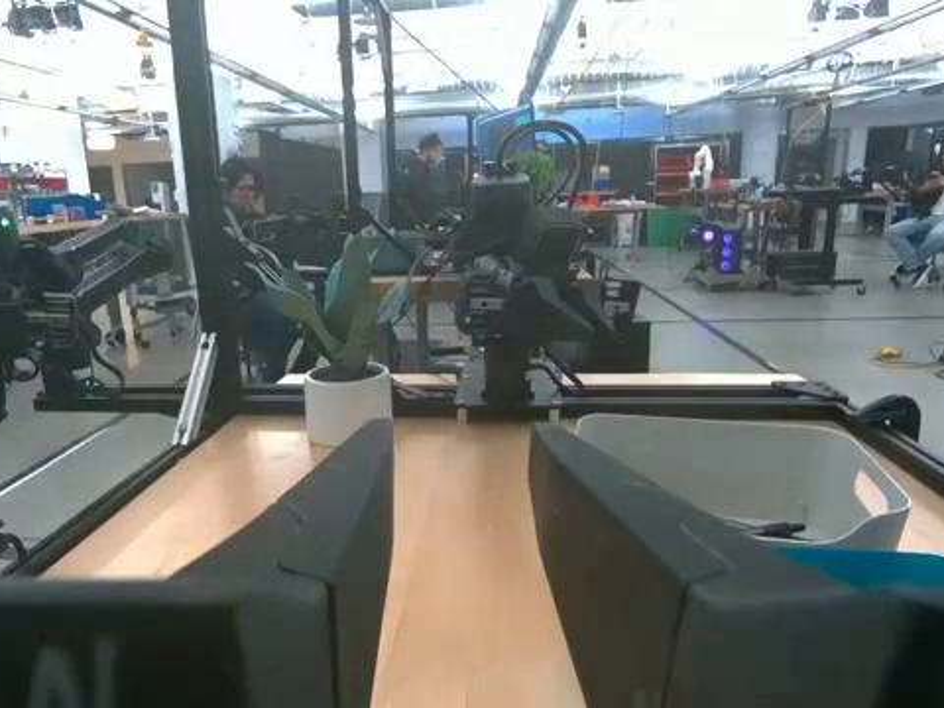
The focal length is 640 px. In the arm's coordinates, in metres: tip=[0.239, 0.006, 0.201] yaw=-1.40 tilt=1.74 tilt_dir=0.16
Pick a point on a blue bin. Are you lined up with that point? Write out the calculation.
Blue bin: at (866, 569)
Spot straight below the gripper: below the image
Error right in the image ≈ 0.236 m
Error up in the image ≈ 0.208 m
Image right, in the arm's axes = (cos(yaw), sin(yaw)) = (cos(-1.40), sin(-1.40)) = (0.170, -0.985)
Image up, in the arm's axes = (-sin(yaw), cos(yaw)) = (0.985, 0.170)
Move = error right × image right + error up × image up = 0.236 × (0.170, -0.985) + 0.208 × (0.985, 0.170) = (0.245, -0.197) m
Target = tip + move = (0.239, 0.006) + (0.245, -0.197) = (0.484, -0.191) m
Distance to move = √(0.245² + (-0.197)²) = 0.314 m
Lined up (within 0.02 m)? 0.314 ≥ 0.02, so no
